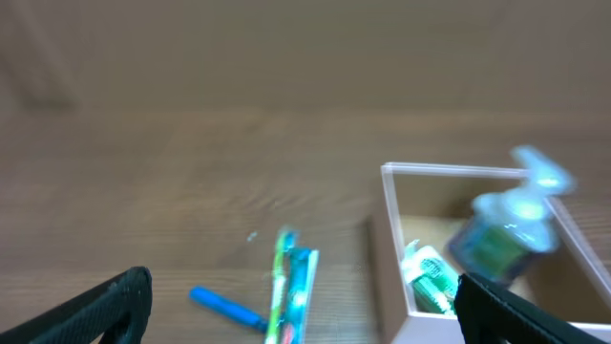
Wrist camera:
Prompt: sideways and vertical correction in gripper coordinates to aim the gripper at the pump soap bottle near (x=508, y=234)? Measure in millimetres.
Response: right by 210, down by 126

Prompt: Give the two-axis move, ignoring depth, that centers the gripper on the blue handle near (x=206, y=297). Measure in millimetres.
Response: left by 113, down by 209

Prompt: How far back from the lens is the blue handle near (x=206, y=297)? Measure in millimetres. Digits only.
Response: 351

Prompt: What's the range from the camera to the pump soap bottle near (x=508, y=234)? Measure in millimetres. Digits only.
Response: 319

